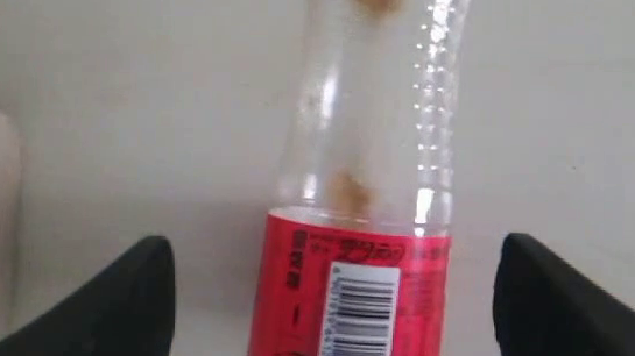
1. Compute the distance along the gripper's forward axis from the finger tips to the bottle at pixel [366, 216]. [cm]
~9.1 centimetres
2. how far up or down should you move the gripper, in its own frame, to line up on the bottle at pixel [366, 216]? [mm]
down 39 millimetres
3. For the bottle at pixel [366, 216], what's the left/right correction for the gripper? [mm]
right 11 millimetres
